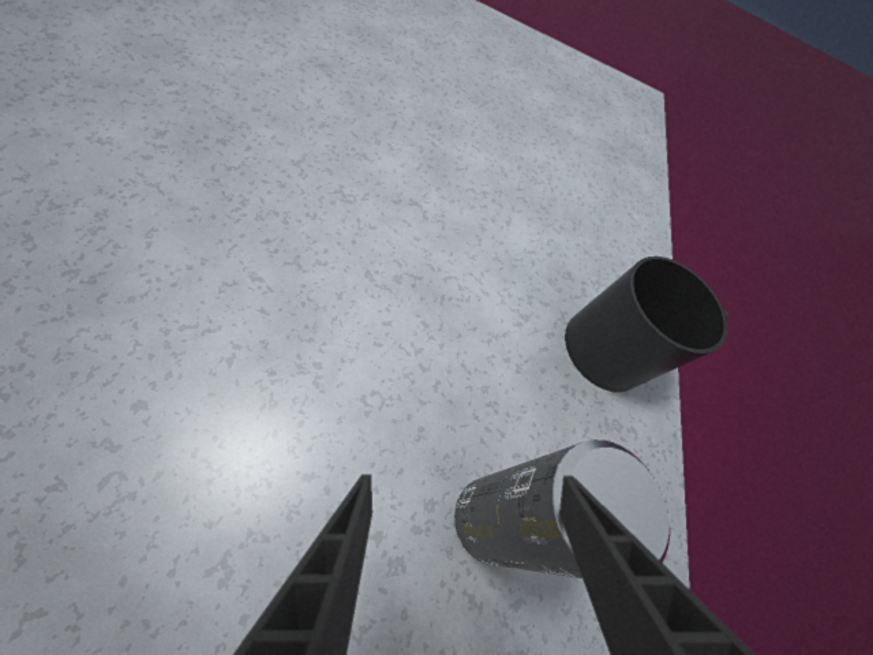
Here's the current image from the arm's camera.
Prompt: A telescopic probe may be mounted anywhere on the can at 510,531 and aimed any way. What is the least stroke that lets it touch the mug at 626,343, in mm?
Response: 123

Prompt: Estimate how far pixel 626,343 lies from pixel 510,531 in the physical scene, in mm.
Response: 175

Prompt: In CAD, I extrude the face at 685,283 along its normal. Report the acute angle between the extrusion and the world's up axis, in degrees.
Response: 90

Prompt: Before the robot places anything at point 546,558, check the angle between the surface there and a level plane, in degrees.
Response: 90

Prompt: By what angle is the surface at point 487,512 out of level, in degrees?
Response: 90

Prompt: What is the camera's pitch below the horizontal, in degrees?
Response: 58

